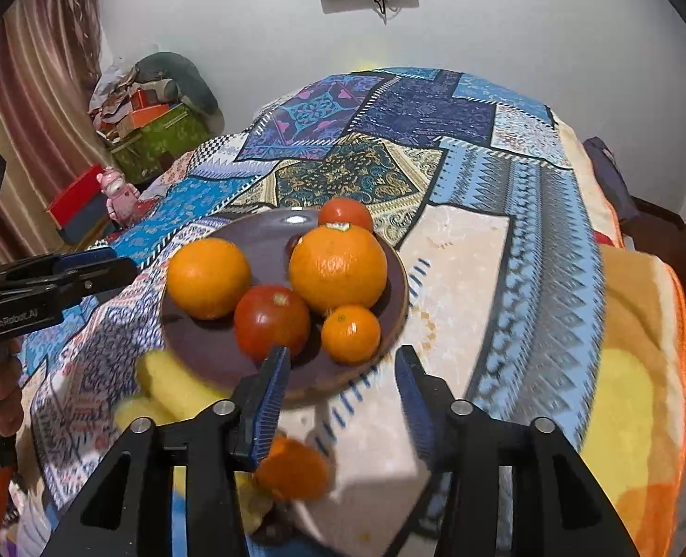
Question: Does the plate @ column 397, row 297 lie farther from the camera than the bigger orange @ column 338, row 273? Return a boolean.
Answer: true

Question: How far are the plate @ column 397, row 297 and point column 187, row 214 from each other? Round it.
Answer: 32 centimeters

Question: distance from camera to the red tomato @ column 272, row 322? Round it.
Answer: 16 centimeters

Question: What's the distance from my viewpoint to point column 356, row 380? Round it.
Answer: 17 centimeters

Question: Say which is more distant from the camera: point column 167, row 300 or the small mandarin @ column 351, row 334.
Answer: point column 167, row 300

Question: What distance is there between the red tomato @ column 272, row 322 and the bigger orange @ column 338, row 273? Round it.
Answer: 5 centimeters

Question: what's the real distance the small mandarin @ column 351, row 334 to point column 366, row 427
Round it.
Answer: 6 centimeters

